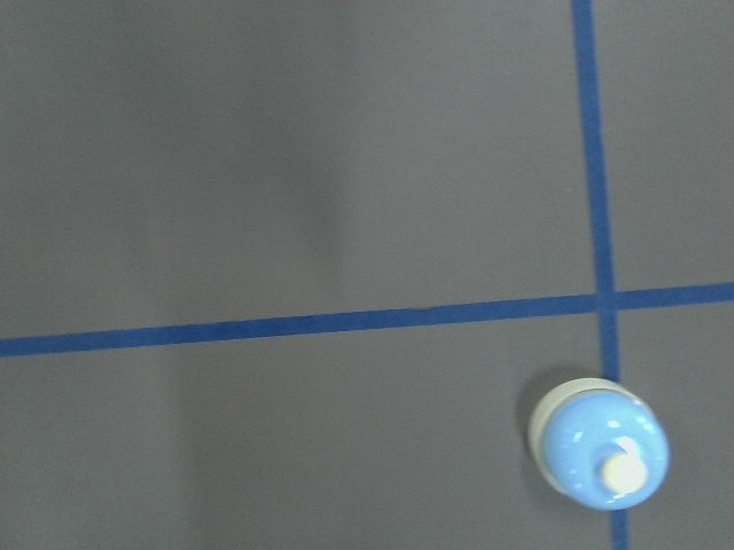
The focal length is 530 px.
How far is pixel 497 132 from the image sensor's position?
28.7cm

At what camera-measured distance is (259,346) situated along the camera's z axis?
0.992ft

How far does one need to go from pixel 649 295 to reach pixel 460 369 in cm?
11.3

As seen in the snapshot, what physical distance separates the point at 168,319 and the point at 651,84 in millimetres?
294

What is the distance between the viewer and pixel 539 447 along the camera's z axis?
0.29 m

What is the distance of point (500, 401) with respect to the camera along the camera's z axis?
30.4 cm

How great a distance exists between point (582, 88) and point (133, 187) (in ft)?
0.82

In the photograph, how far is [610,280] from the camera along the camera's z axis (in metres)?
0.29

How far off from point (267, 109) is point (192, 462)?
206 millimetres

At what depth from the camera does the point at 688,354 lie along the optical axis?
29.8 centimetres

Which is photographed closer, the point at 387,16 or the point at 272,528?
the point at 387,16

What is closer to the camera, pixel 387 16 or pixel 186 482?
pixel 387 16

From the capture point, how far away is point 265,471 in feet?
1.02

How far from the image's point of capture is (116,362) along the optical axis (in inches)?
11.94

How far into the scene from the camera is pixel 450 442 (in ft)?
1.01

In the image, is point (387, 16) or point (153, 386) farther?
point (153, 386)

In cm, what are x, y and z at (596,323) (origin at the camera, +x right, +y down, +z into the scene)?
(12.9, 2.6, 29.8)

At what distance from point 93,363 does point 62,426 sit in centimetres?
4.3

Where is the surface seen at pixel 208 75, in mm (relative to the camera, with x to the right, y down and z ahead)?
(-86, -109, 287)

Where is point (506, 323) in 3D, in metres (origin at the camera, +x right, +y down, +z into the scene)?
(0.078, 0.026, 0.299)

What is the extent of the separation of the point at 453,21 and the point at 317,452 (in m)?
0.25
